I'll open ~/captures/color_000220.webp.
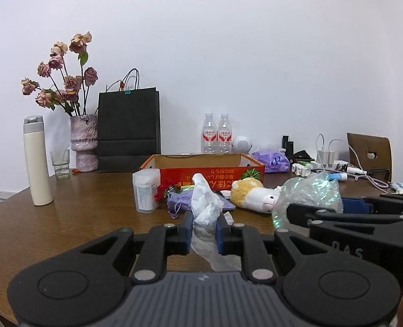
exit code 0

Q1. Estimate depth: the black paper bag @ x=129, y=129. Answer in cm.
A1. roughly 73.2 centimeters

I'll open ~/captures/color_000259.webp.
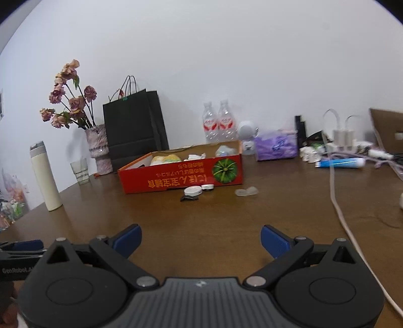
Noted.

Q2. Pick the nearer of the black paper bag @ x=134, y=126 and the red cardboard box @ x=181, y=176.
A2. the red cardboard box

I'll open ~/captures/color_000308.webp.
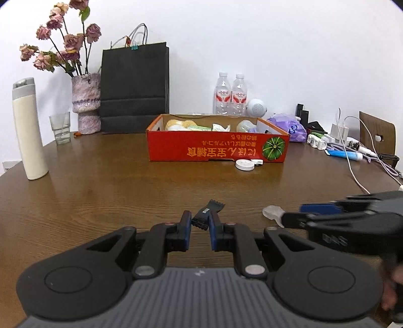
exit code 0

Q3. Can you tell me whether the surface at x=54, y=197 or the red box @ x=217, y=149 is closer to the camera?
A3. the surface at x=54, y=197

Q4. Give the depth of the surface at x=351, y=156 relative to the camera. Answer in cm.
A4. roughly 48.1 centimeters

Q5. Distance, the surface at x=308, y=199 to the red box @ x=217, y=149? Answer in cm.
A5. roughly 21.5 centimeters

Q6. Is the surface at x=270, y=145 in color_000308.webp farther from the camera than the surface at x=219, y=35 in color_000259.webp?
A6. no

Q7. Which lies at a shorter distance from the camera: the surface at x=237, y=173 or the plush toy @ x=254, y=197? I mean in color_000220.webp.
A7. the plush toy @ x=254, y=197

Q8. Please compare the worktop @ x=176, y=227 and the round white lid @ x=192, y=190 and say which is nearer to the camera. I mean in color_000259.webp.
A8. the worktop

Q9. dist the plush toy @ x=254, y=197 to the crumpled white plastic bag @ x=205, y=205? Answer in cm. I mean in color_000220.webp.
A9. roughly 27.4 centimeters

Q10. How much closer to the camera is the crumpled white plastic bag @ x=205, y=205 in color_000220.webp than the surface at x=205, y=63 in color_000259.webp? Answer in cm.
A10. 53.4 centimeters

